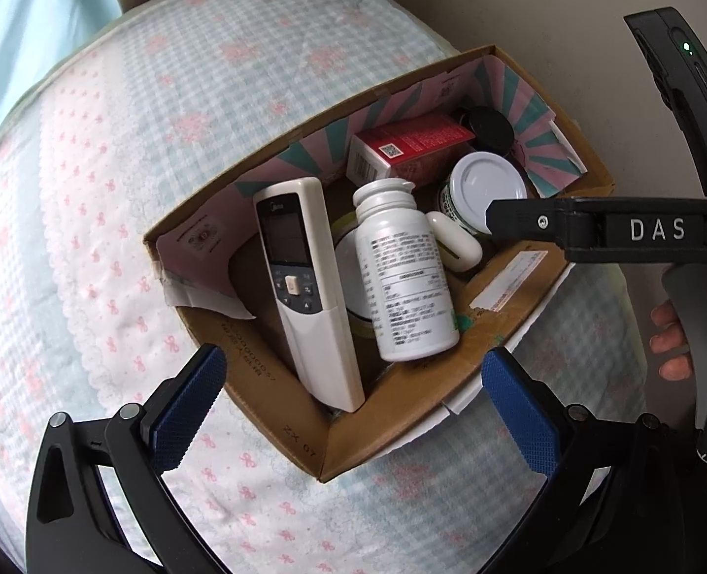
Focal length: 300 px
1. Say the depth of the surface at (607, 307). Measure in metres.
Roughly 0.27 metres.
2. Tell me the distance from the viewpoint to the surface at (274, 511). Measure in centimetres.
23 centimetres from the camera.
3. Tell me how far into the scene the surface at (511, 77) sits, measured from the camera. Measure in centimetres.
About 19 centimetres from the camera.
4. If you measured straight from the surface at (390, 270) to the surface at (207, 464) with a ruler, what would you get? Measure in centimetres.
They're about 24 centimetres apart.
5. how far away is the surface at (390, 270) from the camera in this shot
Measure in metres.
Maybe 0.18 metres.
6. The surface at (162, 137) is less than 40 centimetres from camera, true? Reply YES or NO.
YES
